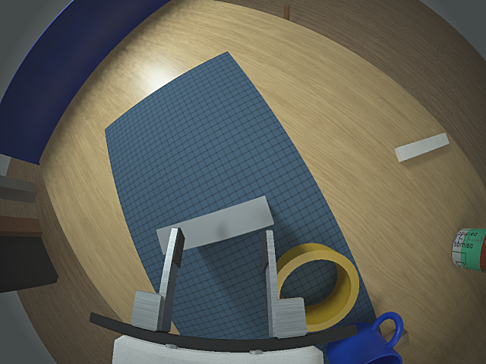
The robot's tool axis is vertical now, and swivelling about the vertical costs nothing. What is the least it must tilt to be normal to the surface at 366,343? 90°
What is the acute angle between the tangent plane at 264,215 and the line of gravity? 90°
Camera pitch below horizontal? 78°
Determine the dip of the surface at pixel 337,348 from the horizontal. 90°
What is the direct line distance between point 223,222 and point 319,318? 15.5 centimeters
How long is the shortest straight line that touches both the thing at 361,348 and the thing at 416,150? 20.0 centimeters
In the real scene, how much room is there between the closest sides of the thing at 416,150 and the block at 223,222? 20.0 centimeters
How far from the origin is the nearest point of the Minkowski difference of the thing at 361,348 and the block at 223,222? 18.8 centimeters
